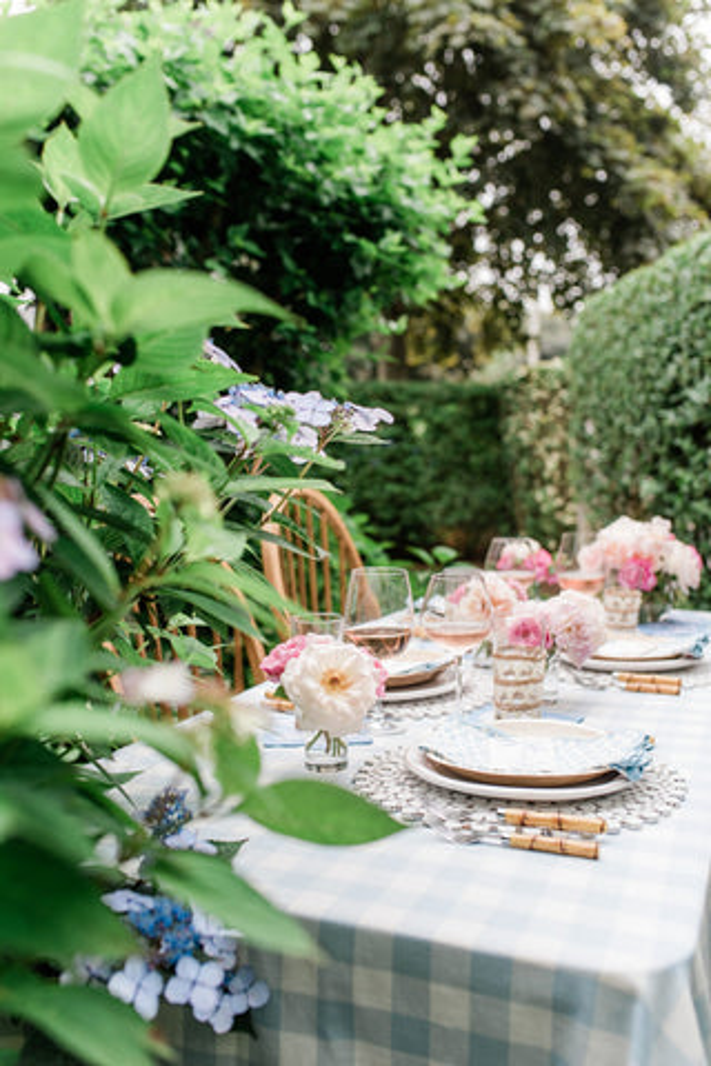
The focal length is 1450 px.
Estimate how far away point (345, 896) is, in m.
1.392
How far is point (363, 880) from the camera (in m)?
1.423
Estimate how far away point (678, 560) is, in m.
2.591
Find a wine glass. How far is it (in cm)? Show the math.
Position in the image: (378, 622)
Edges: (376, 567), (383, 731)
Apparent span = sqrt((383 - 376)^2 + (731 - 567)^2) = 164 px
True span ≈ 22.5 cm
Depth = focal length * true span / apparent span = 1450 * 22.5 / 164 = 198.9 cm
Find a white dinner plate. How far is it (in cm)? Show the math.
Position in the image: (512, 789)
Edges: (407, 767), (627, 787)
Apparent span = sqrt((627 - 407)^2 + (787 - 767)^2) = 221 px
True span ≈ 25.4 cm
Depth = focal length * true span / apparent span = 1450 * 25.4 / 221 = 166.7 cm
